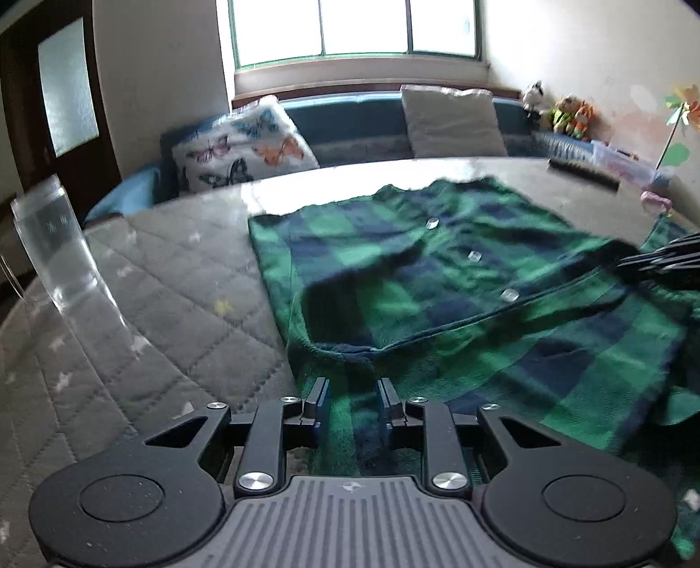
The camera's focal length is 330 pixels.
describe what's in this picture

A green and navy plaid shirt lies on a table with a grey quilted cover, with black gripper parts in front and at the right edge, and a blue sofa with cushions under a window behind.

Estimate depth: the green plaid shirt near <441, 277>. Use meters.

0.27

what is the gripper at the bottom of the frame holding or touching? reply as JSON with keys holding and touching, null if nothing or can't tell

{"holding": null, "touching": null}

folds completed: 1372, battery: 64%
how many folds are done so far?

1372 folds have been completed so far.

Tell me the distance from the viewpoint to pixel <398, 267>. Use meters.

0.29

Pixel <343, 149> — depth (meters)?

1.78

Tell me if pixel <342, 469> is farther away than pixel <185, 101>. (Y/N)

N.

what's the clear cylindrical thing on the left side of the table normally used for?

It looks like a drinking glass or clear container, normally used for holding drinks.

